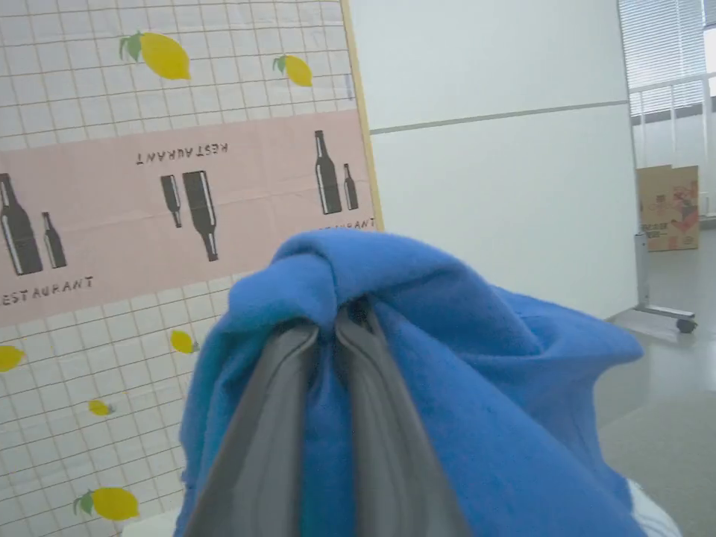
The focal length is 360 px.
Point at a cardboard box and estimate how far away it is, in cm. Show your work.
Position in the image: (669, 206)
Edge pixels: (667, 165), (672, 249)
Apparent size = sqrt((672 - 667)^2 + (249 - 165)^2) = 84 px
Real size: about 49.6 cm
Distance = focal length * real size / apparent size = 360 * 49.6 / 84 = 212.6 cm
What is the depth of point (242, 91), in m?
0.730
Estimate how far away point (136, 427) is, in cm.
71.8
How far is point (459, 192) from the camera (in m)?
1.107
